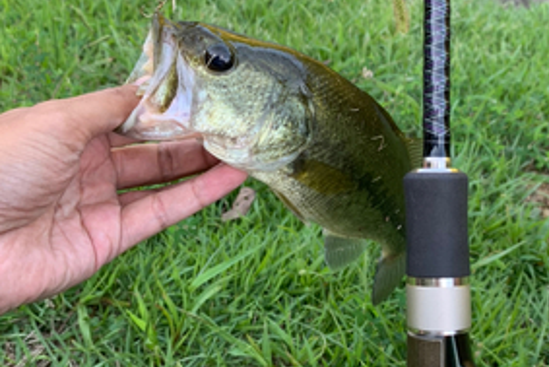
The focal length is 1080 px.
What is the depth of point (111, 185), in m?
0.570
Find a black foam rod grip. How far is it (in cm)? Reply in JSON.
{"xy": [437, 224], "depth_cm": 45.5}
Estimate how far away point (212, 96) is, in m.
0.414
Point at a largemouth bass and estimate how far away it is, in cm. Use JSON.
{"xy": [284, 133], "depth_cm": 43.5}
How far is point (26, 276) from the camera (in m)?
0.533
